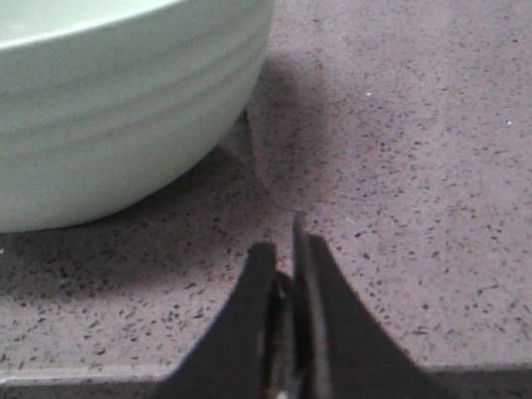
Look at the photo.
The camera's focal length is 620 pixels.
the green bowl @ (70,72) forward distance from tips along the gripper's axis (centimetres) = 6
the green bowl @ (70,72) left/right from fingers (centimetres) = 6 left
